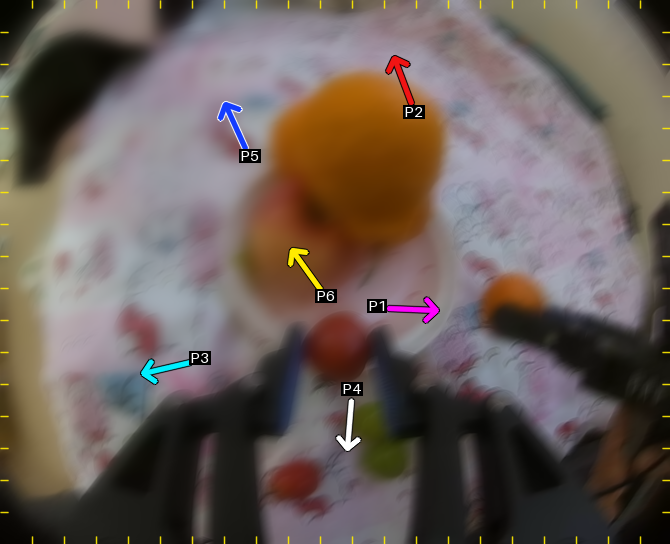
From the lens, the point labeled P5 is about 26.4 cm away.
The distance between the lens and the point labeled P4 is 15.8 cm.
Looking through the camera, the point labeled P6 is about 14.4 cm away.
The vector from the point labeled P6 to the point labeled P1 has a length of 12.6 cm.
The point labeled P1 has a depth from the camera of 19.7 cm.
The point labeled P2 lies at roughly 37.9 cm from the camera.
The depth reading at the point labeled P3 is 13.8 cm.
